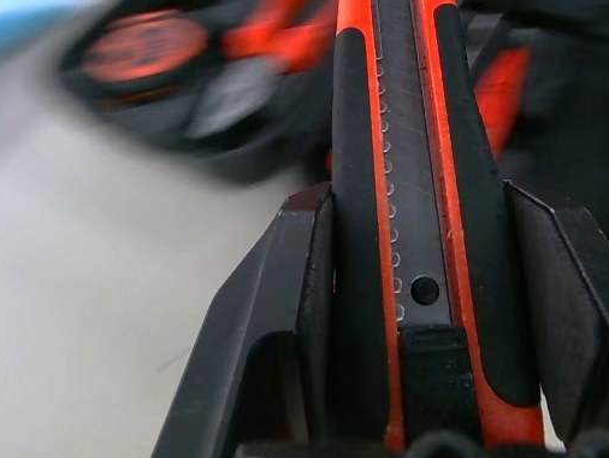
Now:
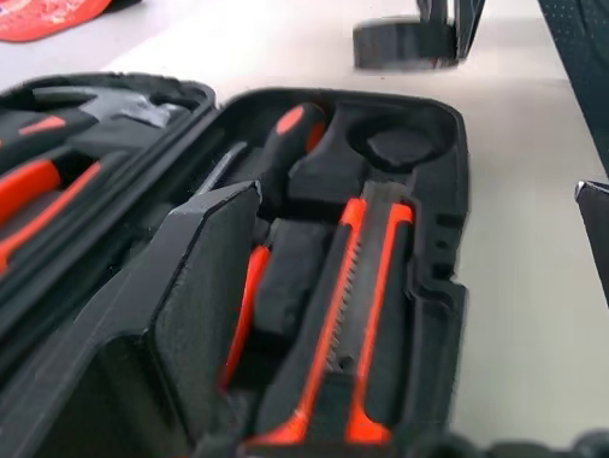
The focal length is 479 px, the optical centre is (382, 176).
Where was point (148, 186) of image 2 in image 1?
out of view
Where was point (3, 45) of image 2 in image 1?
out of view
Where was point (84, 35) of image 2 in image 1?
out of view
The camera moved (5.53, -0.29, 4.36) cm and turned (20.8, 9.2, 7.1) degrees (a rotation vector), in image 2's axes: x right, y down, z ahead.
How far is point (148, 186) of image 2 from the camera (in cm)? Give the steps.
In image 1: out of view, so can't triangulate
Depth by eye ≈ 21.6 cm
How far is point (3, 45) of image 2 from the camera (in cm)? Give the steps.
In image 1: out of view, so can't triangulate
Depth by eye ≈ 47.5 cm
